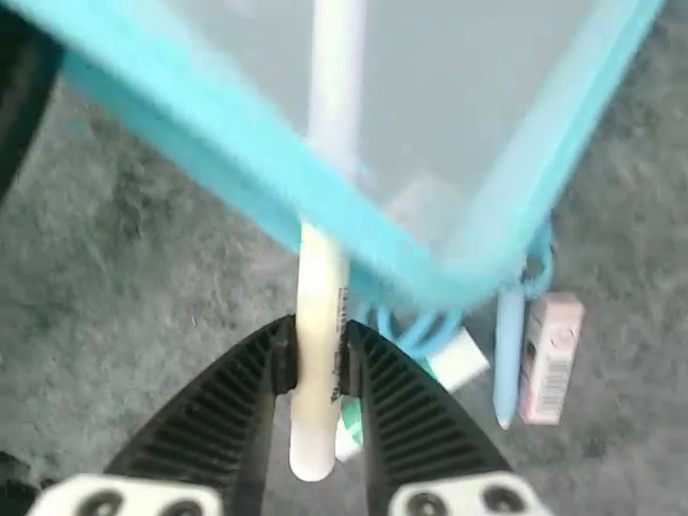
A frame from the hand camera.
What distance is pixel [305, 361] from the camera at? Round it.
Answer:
Approx. 0.12 m.
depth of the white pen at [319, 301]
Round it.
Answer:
Approx. 0.12 m.
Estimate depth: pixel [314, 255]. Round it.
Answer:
Approx. 0.11 m.
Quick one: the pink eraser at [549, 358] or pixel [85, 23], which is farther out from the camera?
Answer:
The pink eraser at [549, 358].
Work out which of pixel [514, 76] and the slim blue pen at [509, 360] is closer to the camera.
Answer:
Pixel [514, 76].
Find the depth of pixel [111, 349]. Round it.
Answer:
Approx. 0.22 m.
